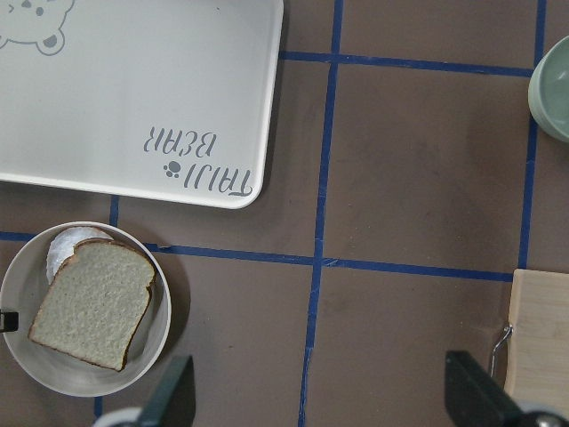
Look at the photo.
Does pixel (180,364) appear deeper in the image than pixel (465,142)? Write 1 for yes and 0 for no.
0
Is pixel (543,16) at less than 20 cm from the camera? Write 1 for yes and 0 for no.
0
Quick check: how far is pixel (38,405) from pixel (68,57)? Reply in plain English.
The distance is about 41.9 cm.
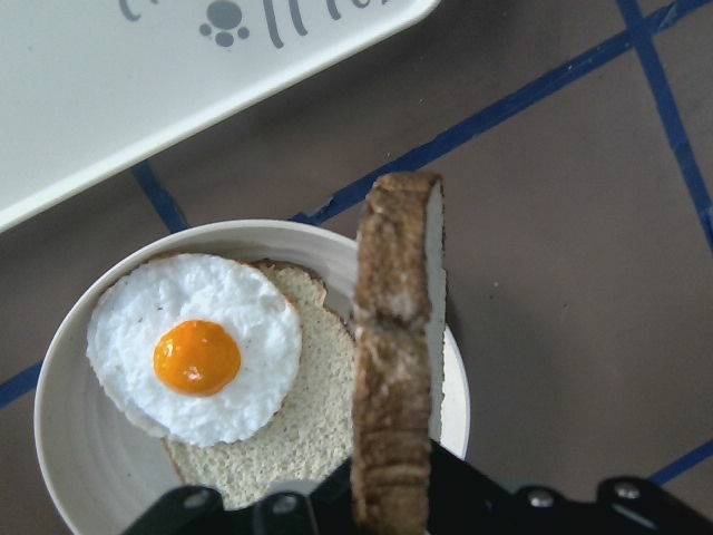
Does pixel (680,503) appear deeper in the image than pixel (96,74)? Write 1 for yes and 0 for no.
0
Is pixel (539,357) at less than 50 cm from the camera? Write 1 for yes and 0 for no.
1
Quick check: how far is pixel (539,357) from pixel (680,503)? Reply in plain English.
The distance is about 18.0 cm.
